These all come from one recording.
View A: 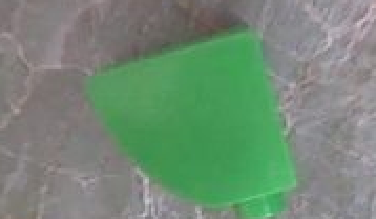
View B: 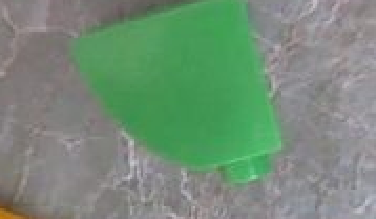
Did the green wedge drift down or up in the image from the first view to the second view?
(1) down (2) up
(2)
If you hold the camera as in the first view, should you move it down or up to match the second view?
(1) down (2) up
(1)
